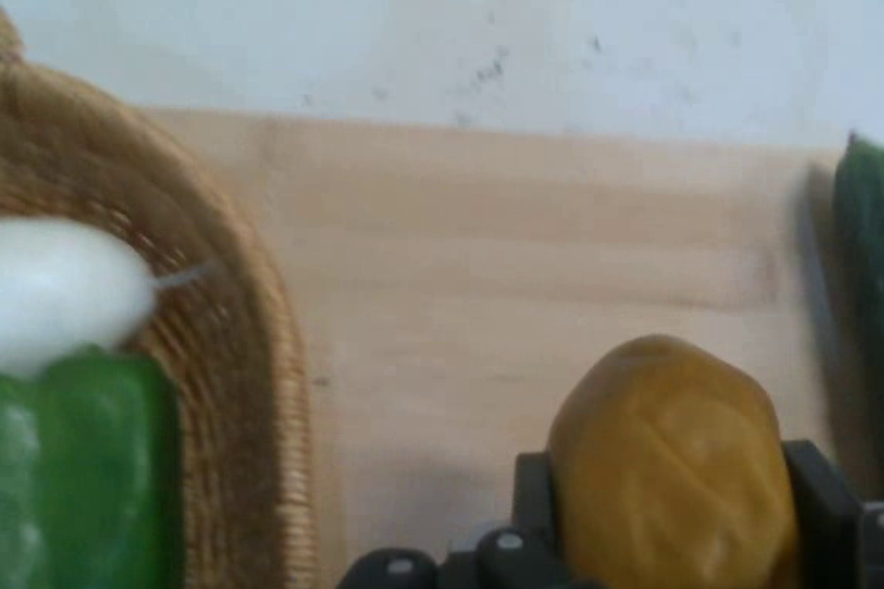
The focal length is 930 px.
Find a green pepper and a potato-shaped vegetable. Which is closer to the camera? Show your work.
Green pepper: pixel (79, 512), depth ≈ 24.4 cm
Potato-shaped vegetable: pixel (677, 490), depth ≈ 15.5 cm
Compare the depths: 15.5 < 24.4
Closer: potato-shaped vegetable
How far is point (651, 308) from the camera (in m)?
0.346
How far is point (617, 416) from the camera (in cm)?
16.7
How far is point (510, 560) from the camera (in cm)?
12.9
